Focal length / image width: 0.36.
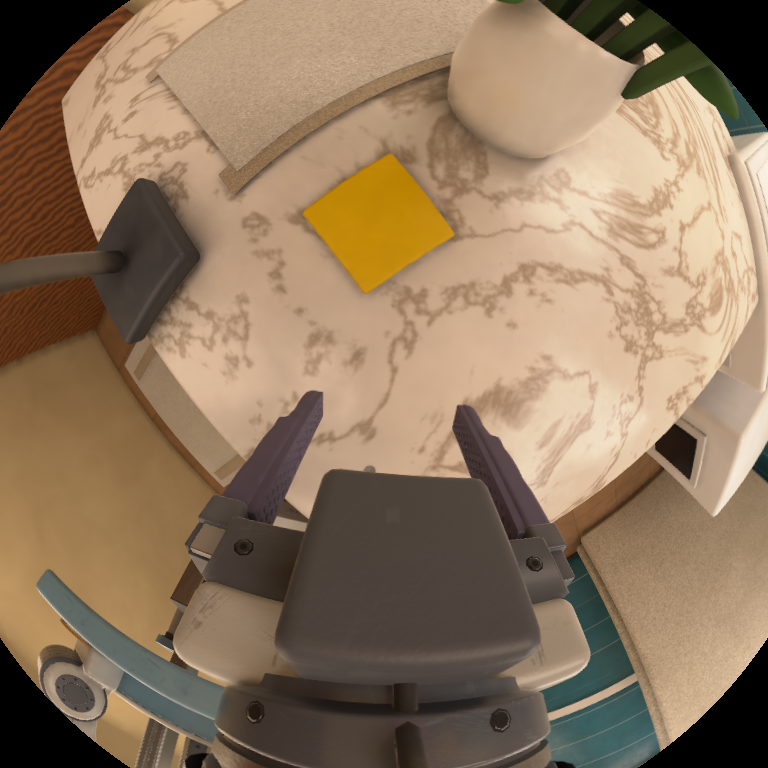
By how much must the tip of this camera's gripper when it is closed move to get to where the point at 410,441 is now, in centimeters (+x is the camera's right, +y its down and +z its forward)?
(2.9, 5.3, 16.0)

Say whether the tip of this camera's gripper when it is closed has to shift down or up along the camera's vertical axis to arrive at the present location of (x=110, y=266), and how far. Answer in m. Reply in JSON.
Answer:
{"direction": "up", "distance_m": 0.146}

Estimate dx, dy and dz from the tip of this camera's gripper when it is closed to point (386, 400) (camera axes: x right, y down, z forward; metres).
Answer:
(-0.001, 0.002, 0.141)

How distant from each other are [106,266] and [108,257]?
10mm

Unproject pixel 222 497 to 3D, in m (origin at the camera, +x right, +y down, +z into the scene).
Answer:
(-0.049, 0.035, 0.070)

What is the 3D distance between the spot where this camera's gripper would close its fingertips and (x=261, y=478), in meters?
0.096

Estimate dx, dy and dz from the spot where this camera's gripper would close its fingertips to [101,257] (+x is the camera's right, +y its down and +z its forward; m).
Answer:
(-0.305, -0.151, -0.006)

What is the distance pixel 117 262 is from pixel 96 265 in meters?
0.032

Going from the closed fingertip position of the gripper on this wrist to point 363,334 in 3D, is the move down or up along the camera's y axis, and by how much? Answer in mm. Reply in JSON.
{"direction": "up", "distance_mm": 67}

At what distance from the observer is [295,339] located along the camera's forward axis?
0.285m

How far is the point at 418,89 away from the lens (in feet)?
0.583

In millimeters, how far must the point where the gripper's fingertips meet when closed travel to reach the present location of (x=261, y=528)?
119

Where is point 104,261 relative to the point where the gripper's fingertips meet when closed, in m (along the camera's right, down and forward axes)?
(-0.305, -0.148, 0.000)

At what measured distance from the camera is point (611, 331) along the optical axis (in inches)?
10.72

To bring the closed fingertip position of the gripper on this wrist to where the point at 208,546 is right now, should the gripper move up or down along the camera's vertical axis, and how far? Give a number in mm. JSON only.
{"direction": "down", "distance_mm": 26}

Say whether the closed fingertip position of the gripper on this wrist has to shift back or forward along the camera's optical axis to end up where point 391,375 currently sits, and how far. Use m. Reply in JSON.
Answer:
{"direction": "forward", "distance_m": 0.130}

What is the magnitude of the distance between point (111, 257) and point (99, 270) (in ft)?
0.069

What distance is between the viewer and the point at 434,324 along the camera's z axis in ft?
0.911

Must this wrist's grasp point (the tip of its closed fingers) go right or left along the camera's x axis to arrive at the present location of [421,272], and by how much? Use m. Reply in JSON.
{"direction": "right", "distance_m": 0.034}

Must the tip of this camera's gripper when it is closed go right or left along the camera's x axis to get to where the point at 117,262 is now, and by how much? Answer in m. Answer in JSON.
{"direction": "left", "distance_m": 0.305}
